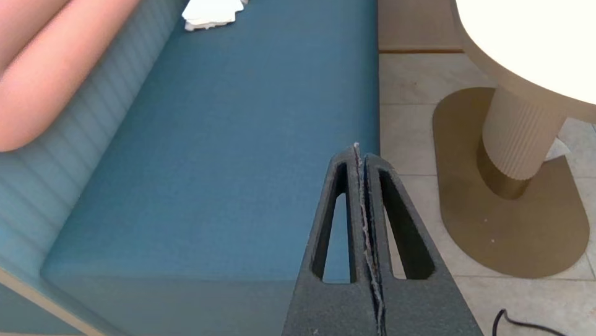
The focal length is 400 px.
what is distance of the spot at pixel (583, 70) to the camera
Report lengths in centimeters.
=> 36.5 cm
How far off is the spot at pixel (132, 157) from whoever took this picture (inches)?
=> 30.7 in
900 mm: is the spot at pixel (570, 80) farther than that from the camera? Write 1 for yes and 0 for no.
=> 0
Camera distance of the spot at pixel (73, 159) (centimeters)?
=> 72.1 cm
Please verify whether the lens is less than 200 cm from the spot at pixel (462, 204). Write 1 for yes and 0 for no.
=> 1
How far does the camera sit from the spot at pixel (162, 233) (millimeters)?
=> 655 mm
